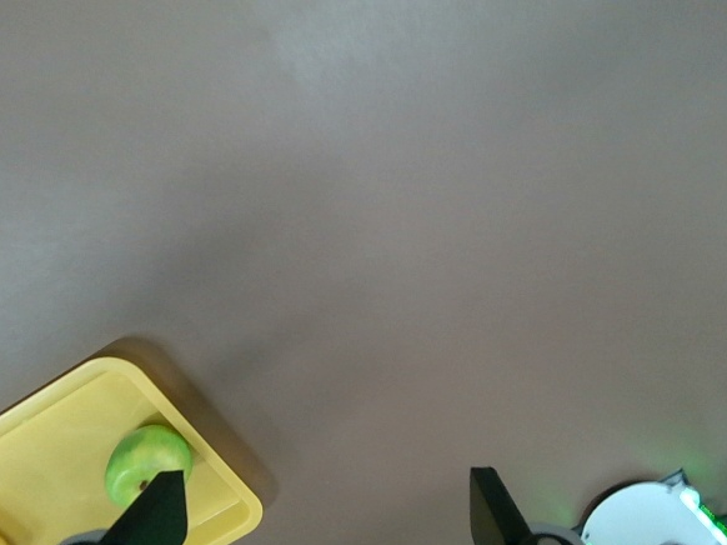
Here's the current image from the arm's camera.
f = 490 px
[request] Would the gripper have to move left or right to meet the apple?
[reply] left
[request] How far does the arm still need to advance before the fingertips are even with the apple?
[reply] 28.0 centimeters
